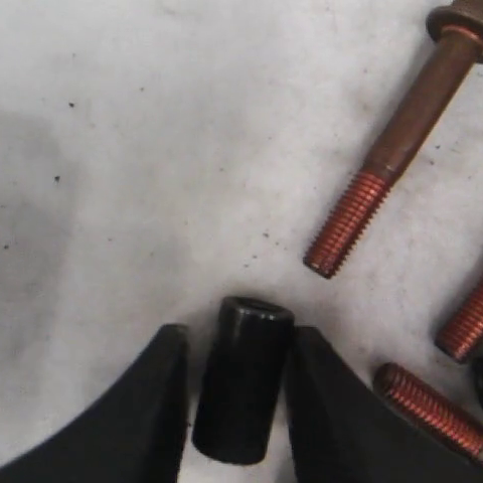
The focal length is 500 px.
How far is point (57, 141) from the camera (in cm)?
12.3
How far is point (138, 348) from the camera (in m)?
0.13
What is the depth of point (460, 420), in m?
0.12
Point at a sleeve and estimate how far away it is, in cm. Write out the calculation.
Position in the image: (242, 377)
Edges: (204, 372), (279, 390)
Size in the image = sqrt((279 - 204)^2 + (390 - 372)^2) = 77 px
Physical size ≈ 1.8 cm
Depth = focal length * physical size / size in the image = 500 * 1.8 / 77 = 11.7 cm
